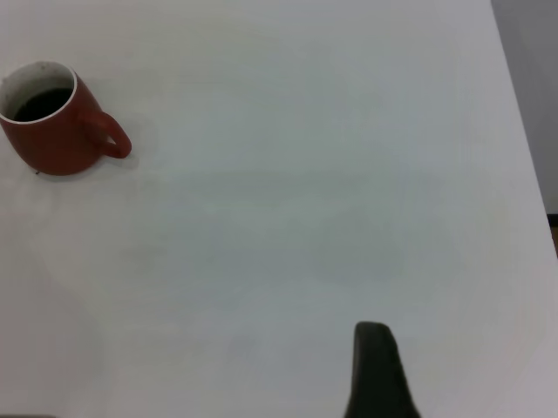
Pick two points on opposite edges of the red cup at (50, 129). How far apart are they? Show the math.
Physical size ≈ 9.2 cm
Edge pixels: (19, 155), (92, 95)
Size in the image = sqrt((92 - 19)^2 + (155 - 95)^2) = 94 px
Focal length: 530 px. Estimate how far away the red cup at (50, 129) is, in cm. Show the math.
Distance from the camera = focal length * physical size / size in the image = 530 * 9.2 / 94 = 51.9 cm
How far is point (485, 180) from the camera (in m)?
0.550
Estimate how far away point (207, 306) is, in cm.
48.3
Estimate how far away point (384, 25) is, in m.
0.655
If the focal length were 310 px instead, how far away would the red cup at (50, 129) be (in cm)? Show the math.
Distance from the camera = focal length * physical size / size in the image = 310 * 9.2 / 94 = 30.3 cm
